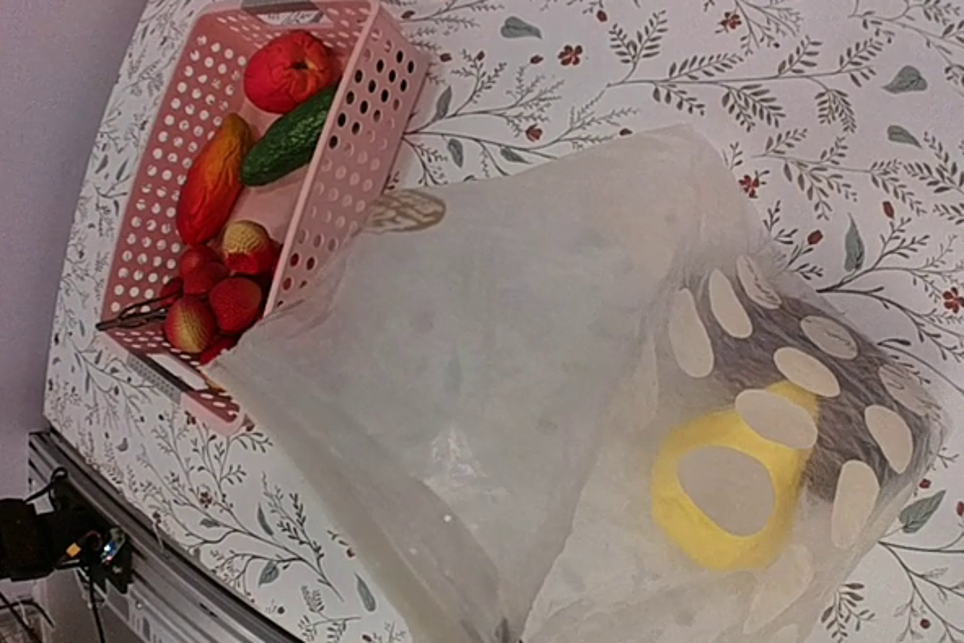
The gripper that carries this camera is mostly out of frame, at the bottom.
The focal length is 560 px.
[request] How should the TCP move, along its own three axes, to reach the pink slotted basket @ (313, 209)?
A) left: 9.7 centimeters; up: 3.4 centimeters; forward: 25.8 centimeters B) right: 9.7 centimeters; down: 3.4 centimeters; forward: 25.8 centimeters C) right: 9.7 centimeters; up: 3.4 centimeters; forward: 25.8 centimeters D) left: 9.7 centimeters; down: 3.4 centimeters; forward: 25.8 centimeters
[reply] A)
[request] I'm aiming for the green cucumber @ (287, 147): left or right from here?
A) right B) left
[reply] B)
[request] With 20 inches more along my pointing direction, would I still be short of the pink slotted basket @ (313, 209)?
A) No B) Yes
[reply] A)
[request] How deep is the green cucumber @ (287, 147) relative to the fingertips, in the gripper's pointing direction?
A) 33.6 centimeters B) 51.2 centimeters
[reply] A)
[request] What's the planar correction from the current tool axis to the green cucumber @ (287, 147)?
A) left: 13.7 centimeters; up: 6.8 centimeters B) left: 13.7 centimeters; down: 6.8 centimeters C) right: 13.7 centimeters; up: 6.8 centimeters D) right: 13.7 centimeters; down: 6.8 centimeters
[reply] A)
